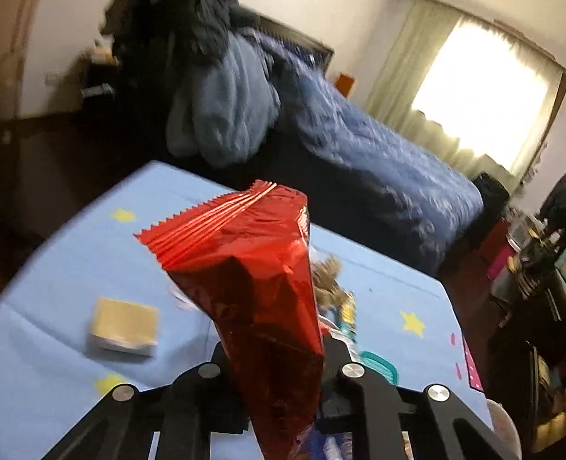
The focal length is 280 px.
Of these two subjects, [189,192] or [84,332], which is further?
[189,192]

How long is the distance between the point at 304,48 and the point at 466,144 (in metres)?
1.986

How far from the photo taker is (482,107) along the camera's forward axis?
7.661 ft

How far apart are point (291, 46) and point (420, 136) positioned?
1.814 m

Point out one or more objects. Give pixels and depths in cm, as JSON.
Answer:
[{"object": "cream block", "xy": [124, 325], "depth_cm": 18.5}, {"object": "red foil snack bag", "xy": [247, 277], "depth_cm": 6.0}]

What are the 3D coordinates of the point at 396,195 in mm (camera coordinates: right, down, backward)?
(294, -91, -694)

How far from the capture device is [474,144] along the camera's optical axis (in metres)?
2.496

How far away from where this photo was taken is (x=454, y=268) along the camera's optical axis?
1.902 meters

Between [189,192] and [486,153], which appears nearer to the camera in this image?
[189,192]

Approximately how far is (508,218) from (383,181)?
8.405 ft

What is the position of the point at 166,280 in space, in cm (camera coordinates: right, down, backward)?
(-11.6, 4.9, -26.2)

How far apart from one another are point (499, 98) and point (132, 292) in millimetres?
3515

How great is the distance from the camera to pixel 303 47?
2232 mm

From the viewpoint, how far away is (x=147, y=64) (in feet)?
2.362

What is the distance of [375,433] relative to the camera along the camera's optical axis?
0.051 metres

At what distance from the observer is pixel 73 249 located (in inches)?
9.34

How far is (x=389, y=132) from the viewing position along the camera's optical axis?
1.911m

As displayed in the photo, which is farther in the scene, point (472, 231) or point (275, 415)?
point (472, 231)
